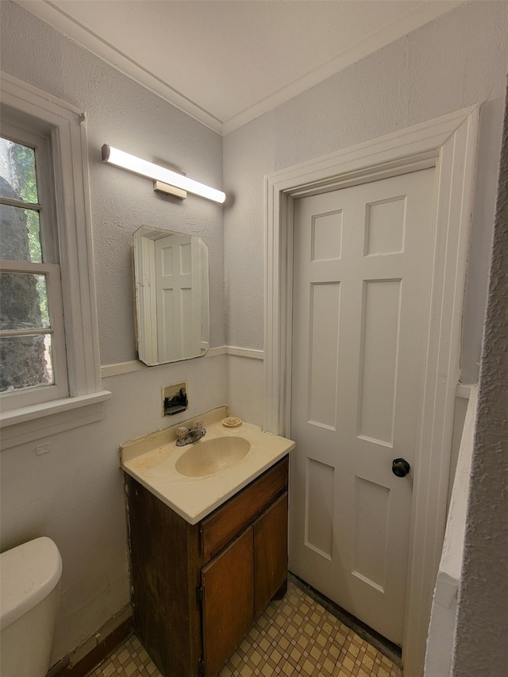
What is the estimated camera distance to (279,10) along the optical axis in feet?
2.97

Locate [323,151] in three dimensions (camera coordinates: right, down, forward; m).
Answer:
(0.28, -0.76, 1.18)

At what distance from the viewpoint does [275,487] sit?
4.29ft

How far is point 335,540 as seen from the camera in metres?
1.38

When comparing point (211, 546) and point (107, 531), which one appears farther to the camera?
point (107, 531)

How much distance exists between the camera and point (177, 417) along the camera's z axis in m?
1.42

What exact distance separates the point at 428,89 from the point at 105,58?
1133mm

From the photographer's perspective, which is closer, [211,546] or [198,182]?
[211,546]

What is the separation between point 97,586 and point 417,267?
1.78m

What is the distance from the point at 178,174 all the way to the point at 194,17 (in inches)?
18.8

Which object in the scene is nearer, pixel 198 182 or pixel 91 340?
pixel 91 340

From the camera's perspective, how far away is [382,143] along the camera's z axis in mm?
1029

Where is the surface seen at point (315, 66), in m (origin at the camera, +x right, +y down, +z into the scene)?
(0.24, -1.05, 1.11)

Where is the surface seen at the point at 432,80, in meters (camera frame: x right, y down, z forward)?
(0.58, -0.83, 0.93)

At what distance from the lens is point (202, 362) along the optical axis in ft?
4.99

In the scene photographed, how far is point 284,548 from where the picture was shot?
1.39 m

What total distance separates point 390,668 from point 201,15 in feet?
8.12

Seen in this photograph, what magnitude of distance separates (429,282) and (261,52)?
103 centimetres

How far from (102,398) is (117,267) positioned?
1.70 feet

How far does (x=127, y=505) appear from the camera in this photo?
1.24 m

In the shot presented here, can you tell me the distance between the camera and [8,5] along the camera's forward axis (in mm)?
843
